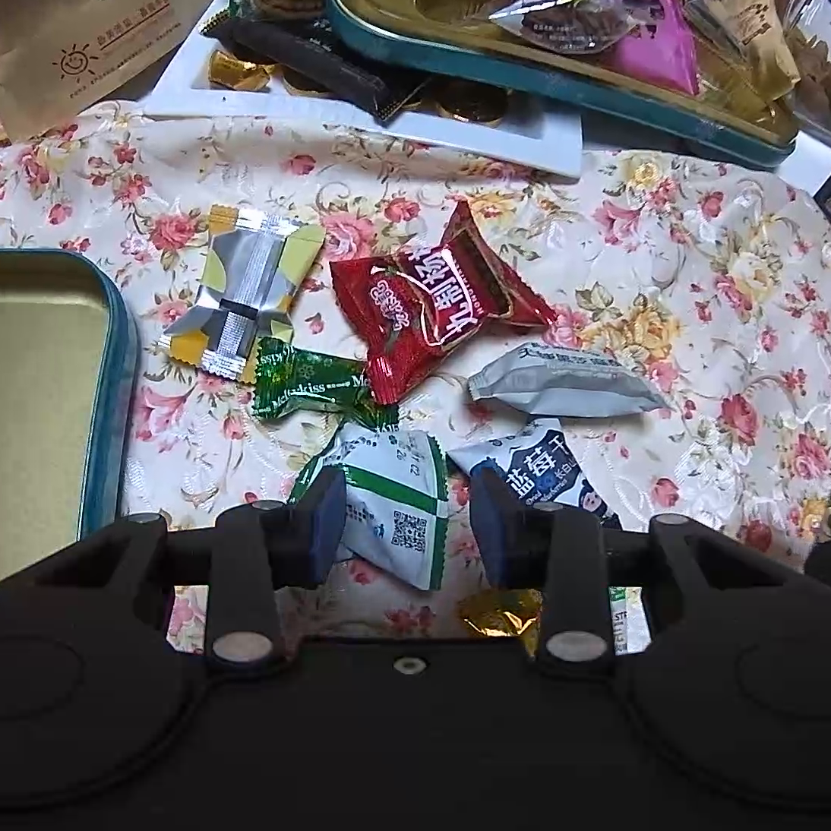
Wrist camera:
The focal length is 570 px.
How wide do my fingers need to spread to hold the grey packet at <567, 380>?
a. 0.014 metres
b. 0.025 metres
b.
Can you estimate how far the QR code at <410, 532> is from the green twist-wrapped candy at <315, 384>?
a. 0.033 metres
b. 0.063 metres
b.
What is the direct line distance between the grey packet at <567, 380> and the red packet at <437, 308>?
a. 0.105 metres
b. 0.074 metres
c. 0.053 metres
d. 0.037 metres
c.
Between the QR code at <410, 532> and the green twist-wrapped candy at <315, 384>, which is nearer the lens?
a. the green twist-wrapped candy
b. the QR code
b.
